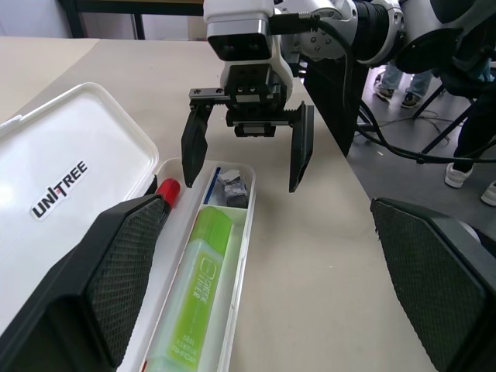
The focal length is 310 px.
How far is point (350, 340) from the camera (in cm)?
17.2
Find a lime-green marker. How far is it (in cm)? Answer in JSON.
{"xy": [181, 331], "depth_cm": 17.2}
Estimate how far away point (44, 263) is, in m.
0.152
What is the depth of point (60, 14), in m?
0.964
